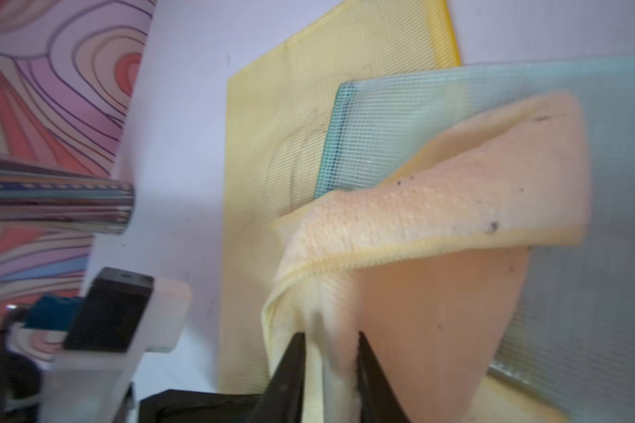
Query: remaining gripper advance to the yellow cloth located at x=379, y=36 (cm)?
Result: Approx. 16.8cm.
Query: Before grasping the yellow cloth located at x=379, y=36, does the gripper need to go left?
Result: no
